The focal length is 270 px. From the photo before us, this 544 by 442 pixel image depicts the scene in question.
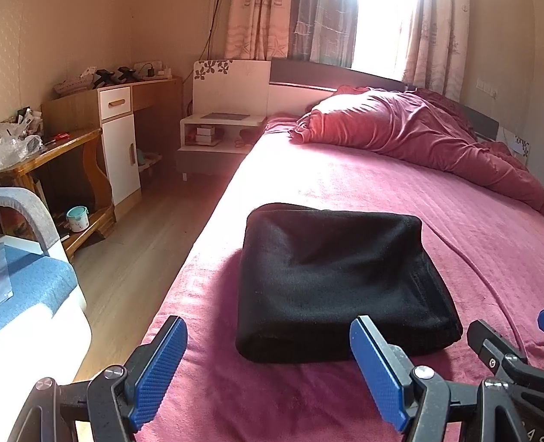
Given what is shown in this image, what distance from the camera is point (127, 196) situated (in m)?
1.41

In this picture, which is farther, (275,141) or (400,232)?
(275,141)

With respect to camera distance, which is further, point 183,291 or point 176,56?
point 176,56

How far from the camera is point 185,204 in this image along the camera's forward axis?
1.55 m

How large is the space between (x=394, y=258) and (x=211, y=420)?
0.30 meters

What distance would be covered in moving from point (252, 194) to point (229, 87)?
1.45 meters

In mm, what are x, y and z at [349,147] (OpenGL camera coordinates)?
(341, 328, -1112)

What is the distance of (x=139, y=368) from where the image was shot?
0.233 ft

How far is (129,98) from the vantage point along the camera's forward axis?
1229 millimetres

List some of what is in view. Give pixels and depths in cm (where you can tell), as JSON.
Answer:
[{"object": "blue chair", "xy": [15, 285]}, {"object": "black pants", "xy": [338, 281], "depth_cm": 29.5}, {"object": "crumpled red duvet", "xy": [424, 130], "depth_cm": 106.1}, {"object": "white nightstand", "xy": [218, 134], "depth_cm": 174.9}, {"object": "wooden floor", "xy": [136, 255], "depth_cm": 111.6}, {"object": "pink bed cover", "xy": [360, 186], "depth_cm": 72.3}]

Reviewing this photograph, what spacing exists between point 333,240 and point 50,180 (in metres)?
1.51

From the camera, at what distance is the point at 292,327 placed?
0.23 meters

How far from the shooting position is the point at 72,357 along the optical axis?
0.51 metres

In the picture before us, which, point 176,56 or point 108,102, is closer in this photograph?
point 108,102

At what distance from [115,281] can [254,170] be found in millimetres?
752

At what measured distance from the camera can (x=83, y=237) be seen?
3.153ft

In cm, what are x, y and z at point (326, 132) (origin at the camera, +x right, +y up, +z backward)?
(23.5, 38.5, -108.5)

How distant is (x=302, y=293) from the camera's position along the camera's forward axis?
27.1 centimetres
